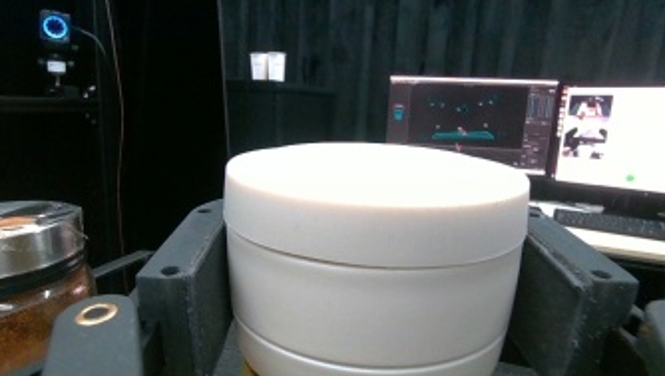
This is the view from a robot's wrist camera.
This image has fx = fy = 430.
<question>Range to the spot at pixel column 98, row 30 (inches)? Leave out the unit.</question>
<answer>49.2</answer>
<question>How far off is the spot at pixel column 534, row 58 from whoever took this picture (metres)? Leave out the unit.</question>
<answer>1.834</answer>
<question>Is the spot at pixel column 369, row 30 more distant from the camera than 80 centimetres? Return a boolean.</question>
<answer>True</answer>
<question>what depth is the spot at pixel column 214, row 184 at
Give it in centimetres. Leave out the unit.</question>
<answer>131.3</answer>
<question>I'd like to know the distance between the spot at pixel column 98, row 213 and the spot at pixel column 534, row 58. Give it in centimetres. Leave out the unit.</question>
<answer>177.3</answer>
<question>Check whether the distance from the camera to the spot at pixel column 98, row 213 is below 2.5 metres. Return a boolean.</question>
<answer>True</answer>
